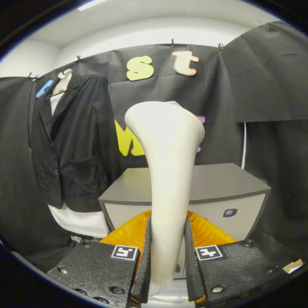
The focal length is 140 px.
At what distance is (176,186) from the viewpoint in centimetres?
11.8

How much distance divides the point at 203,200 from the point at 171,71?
0.938 metres

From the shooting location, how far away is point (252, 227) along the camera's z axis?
0.359 m

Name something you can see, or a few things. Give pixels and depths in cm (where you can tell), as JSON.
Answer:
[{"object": "white shirt", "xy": [80, 221], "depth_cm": 47.0}, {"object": "black jacket", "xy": [74, 141], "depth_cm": 45.3}, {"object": "white garment steamer", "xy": [168, 171], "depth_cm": 12.3}, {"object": "grey cabinet", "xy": [218, 188], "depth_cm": 38.7}, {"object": "white cable", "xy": [244, 145]}]

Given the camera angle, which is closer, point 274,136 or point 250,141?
point 274,136

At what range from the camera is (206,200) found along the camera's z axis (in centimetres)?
33.8

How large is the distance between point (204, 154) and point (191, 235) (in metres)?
0.964

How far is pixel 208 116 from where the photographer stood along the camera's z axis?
91.1 cm

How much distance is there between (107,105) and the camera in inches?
18.52

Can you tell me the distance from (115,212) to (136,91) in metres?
0.849

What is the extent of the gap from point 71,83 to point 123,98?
0.489m

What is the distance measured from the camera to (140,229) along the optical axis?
0.098 meters

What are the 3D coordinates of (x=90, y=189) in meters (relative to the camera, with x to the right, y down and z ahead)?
(-0.233, 0.141, 0.460)

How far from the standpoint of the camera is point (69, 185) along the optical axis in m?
0.465

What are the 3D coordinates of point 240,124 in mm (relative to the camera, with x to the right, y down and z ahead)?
(602, -243, 834)

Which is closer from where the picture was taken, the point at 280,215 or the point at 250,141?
the point at 280,215

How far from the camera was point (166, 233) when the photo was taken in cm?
10.2

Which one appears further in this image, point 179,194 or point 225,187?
point 225,187
